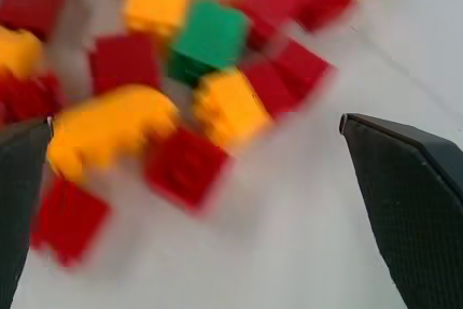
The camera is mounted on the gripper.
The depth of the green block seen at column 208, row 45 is 20.1 cm.
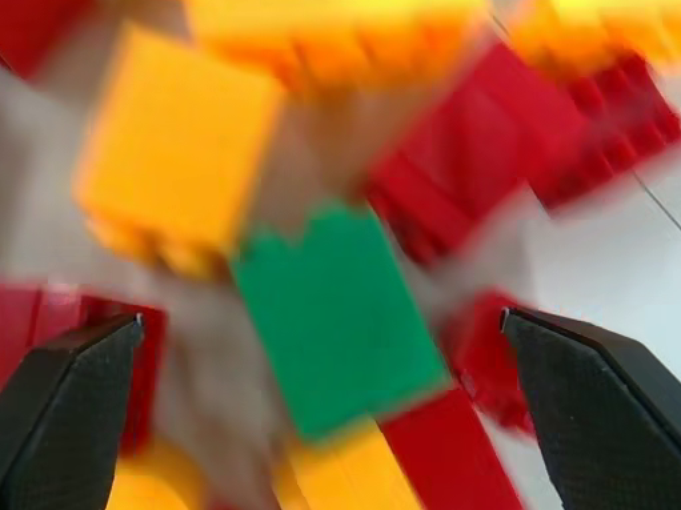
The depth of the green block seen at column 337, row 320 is 10.4 cm.
